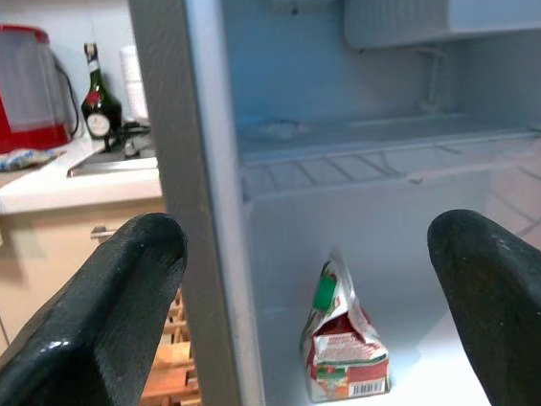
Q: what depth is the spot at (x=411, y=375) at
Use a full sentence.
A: The spot at (x=411, y=375) appears at a camera distance of 34 cm.
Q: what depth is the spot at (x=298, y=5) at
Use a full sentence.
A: The spot at (x=298, y=5) appears at a camera distance of 46 cm.
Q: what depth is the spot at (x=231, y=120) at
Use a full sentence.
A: The spot at (x=231, y=120) appears at a camera distance of 18 cm.
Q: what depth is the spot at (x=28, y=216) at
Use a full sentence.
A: The spot at (x=28, y=216) appears at a camera distance of 62 cm.
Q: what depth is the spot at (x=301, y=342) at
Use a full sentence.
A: The spot at (x=301, y=342) appears at a camera distance of 35 cm.
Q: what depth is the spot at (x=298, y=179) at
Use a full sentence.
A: The spot at (x=298, y=179) appears at a camera distance of 34 cm.
